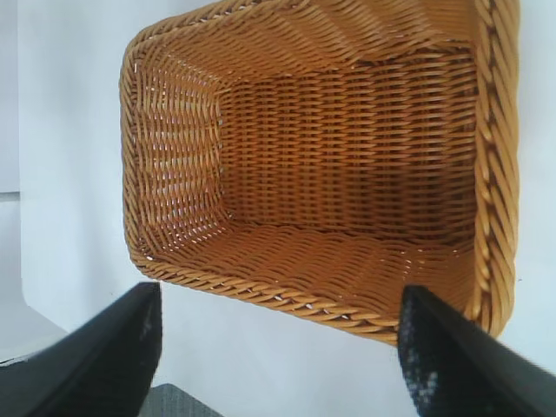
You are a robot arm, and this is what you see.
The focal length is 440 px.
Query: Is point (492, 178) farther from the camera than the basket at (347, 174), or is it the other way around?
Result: the basket at (347, 174)
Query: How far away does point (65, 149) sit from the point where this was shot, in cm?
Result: 57.9 centimeters
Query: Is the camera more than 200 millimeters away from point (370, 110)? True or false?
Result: true
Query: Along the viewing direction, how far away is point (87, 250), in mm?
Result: 568 millimeters
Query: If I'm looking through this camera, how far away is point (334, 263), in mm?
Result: 282 millimeters
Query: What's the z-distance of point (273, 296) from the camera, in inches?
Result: 10.1 inches
